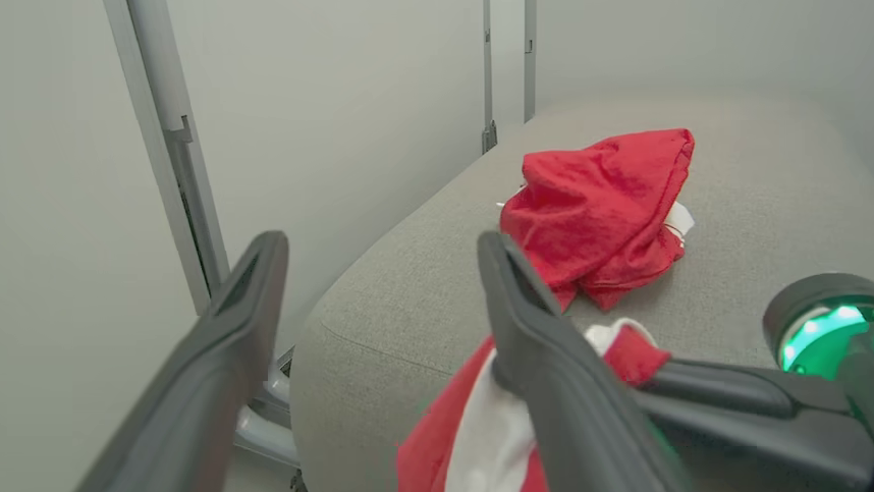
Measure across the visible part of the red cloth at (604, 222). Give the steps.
Physical span ≈ 13.1 cm
Endpoints: (589, 147), (619, 296)
Span in the image = √((619 - 589)² + (296 - 147)²) = 152 px
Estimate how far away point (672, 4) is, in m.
1.14
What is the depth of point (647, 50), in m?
1.21
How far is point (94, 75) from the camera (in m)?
0.51
